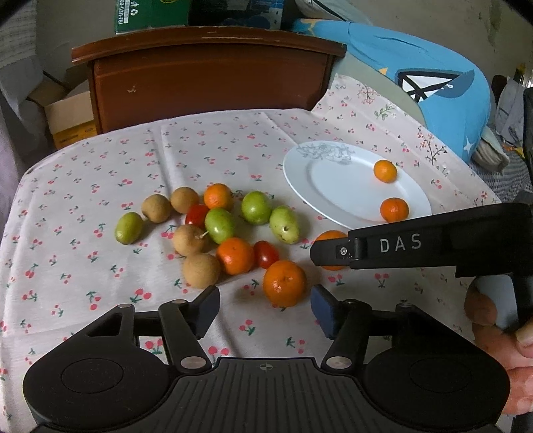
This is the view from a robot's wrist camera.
width of the orange located at <283, 280> (m)? Number only.
0.033
Is the brown wooden headboard farther from the camera than the brown fruit located at <200, 271>, or is it the other way around?
brown wooden headboard
please estimate depth for the orange located at <283, 280>
Report lengths in m. Number only.
0.173
